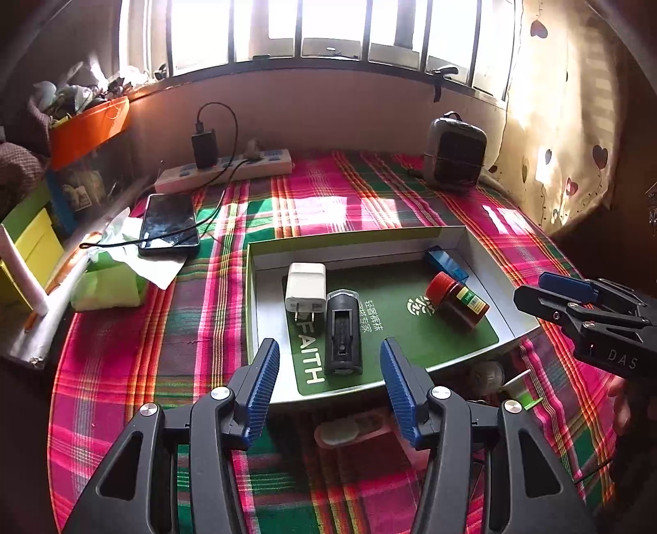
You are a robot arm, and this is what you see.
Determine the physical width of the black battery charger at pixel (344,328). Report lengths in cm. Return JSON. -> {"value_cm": 2.4}
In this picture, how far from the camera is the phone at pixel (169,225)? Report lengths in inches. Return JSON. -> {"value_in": 10.4}
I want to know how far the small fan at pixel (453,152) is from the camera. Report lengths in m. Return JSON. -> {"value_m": 0.360}
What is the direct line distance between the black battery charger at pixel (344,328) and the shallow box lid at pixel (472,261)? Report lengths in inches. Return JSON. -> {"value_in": 7.2}
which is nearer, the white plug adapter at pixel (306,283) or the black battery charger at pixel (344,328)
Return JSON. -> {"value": "black battery charger"}
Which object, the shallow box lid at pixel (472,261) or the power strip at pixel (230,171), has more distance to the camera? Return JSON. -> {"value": "power strip"}
